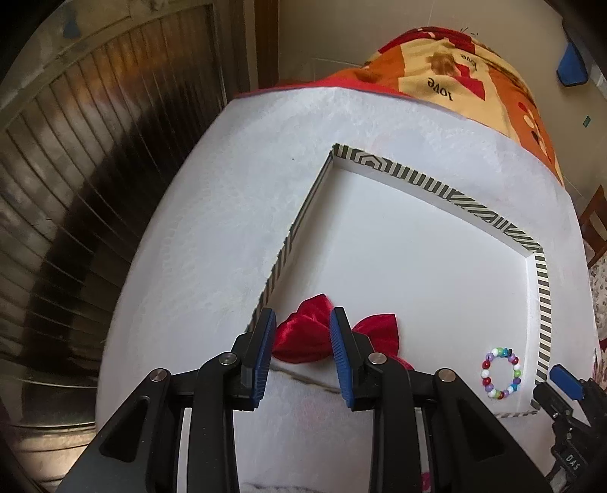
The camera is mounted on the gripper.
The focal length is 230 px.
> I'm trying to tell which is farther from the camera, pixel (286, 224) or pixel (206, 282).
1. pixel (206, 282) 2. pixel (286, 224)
2. pixel (286, 224)
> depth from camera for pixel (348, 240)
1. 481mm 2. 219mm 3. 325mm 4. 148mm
2. 219mm
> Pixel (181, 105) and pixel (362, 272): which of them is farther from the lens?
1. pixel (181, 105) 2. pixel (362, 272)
1. pixel (181, 105)
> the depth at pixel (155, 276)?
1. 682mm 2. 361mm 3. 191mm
3. 191mm
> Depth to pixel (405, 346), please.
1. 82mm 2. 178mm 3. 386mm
2. 178mm
